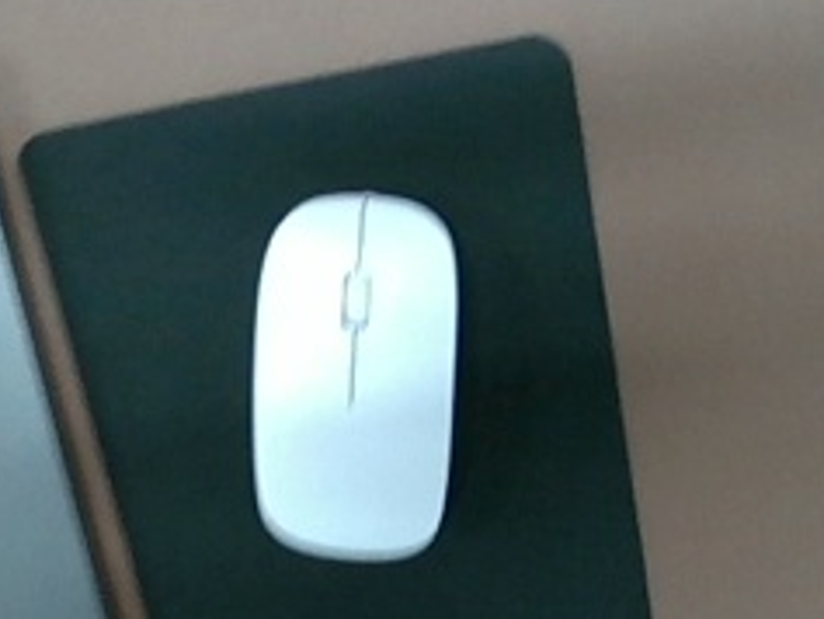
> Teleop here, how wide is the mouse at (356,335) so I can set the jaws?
Something like 5.8 cm.
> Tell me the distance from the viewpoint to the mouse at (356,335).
Roughly 38.7 cm.
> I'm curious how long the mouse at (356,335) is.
Best guess, 10.8 cm.
